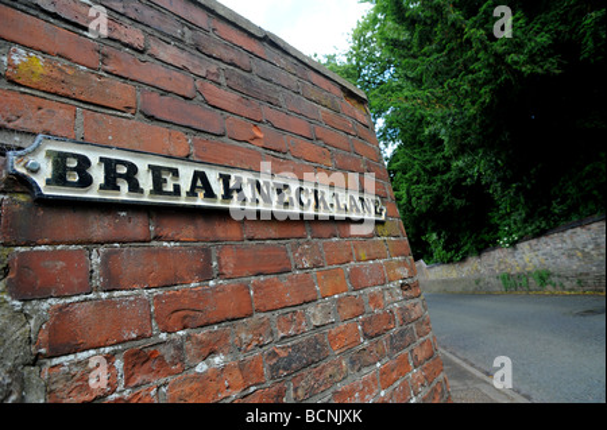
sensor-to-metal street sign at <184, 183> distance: 637mm
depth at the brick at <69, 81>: 582mm
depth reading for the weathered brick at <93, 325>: 520mm
